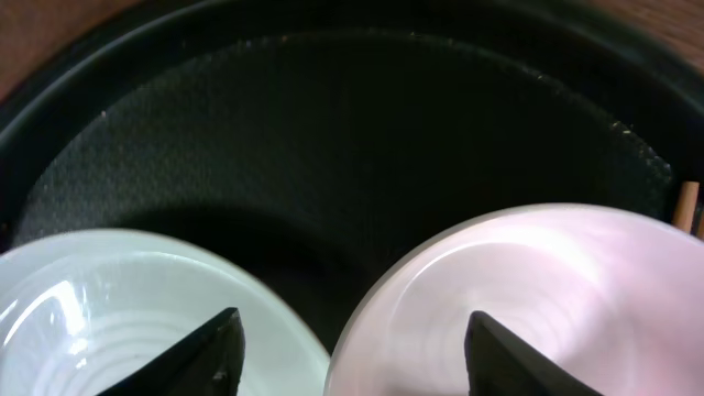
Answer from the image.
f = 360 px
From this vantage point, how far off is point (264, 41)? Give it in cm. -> 13.9 centimetres.
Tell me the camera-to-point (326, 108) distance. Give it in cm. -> 13.8 centimetres.
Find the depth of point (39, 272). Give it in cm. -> 14.1 centimetres.
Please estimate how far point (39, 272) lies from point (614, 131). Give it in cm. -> 22.6 centimetres.
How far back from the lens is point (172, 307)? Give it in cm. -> 14.3 centimetres.
